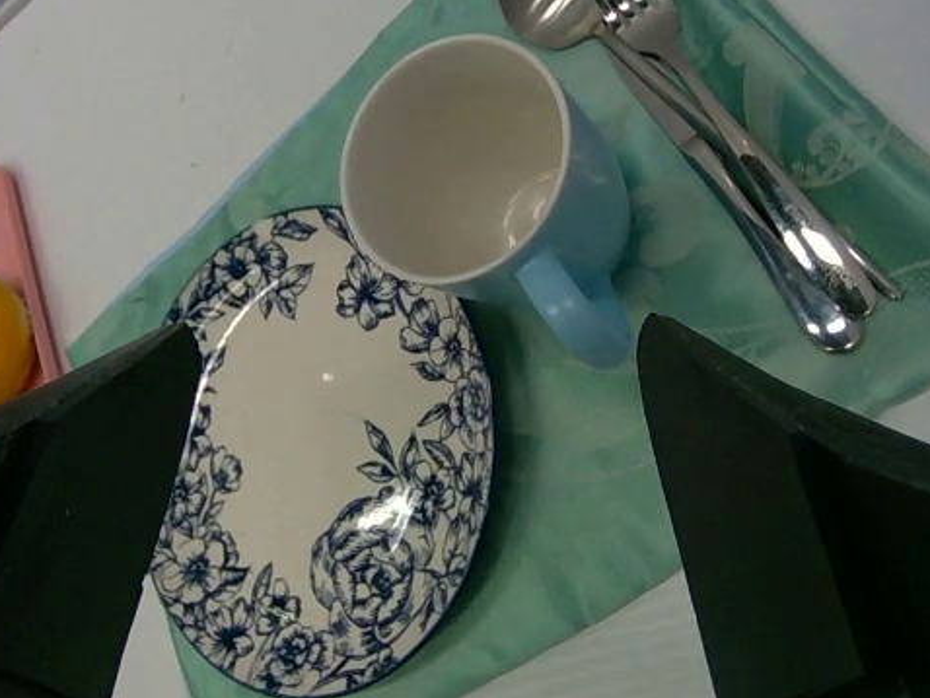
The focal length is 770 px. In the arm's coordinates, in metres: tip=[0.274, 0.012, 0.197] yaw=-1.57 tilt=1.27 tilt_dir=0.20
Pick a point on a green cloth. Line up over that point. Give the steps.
Green cloth: pixel (576, 545)
Going straight down, the gripper lands at: (672, 415)
Error right in the picture ~ -0.042 m
Error up in the picture ~ -0.045 m
Picture right, in the arm's axes = (cos(yaw), sin(yaw)) = (cos(-1.57), sin(-1.57)) = (0.001, -1.000)
Picture up, in the arm's axes = (-sin(yaw), cos(yaw)) = (1.000, 0.001)
Move = error right * picture right + error up * picture up = -0.042 * (0.001, -1.000) + (-0.045) * (1.000, 0.001) = (-0.045, 0.042) m
Goal = tip + move = (0.274, 0.012) + (-0.045, 0.042) = (0.229, 0.054) m
Distance to move = sqrt((-0.045)**2 + 0.042**2) = 0.062 m
Lined up before the move (within 0.02 m)? 0.062 >= 0.02, so no
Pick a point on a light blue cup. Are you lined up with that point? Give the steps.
Light blue cup: pixel (481, 185)
Going straight down, the gripper lands at: (672, 415)
Error right in the picture ~ -0.052 m
Error up in the picture ~ 0.087 m
Picture right, in the arm's axes = (cos(yaw), sin(yaw)) = (cos(-1.57), sin(-1.57)) = (0.001, -1.000)
Picture up, in the arm's axes = (-sin(yaw), cos(yaw)) = (1.000, 0.001)
Move = error right * picture right + error up * picture up = -0.052 * (0.001, -1.000) + 0.087 * (1.000, 0.001) = (0.087, 0.052) m
Goal = tip + move = (0.274, 0.012) + (0.087, 0.052) = (0.361, 0.064) m
Distance to move = sqrt(0.087**2 + 0.052**2) = 0.101 m
Lined up (within 0.02 m)? 0.101 >= 0.02, so no
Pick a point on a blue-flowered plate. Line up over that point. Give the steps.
Blue-flowered plate: pixel (329, 506)
Going straight down, the gripper lands at: (672, 415)
Error right in the picture ~ -0.157 m
Error up in the picture ~ -0.030 m
Picture right, in the arm's axes = (cos(yaw), sin(yaw)) = (cos(-1.57), sin(-1.57)) = (0.001, -1.000)
Picture up, in the arm's axes = (-sin(yaw), cos(yaw)) = (1.000, 0.001)
Move = error right * picture right + error up * picture up = -0.157 * (0.001, -1.000) + (-0.030) * (1.000, 0.001) = (-0.030, 0.157) m
Goal = tip + move = (0.274, 0.012) + (-0.030, 0.157) = (0.244, 0.169) m
Distance to move = sqrt((-0.030)**2 + 0.157**2) = 0.160 m
Lined up before the move (within 0.02 m)? 0.160 >= 0.02, so no
